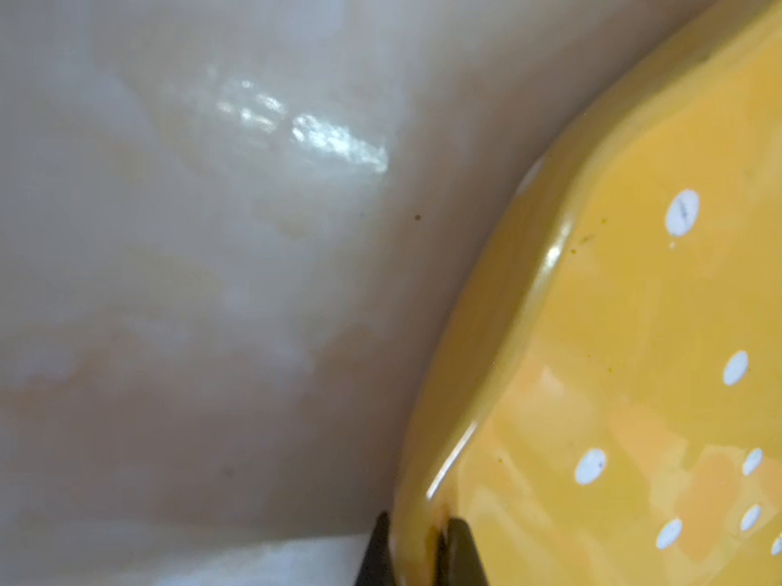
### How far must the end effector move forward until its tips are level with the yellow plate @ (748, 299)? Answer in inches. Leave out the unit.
1.4

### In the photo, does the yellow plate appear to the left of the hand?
No.

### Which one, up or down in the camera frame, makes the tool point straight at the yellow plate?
up

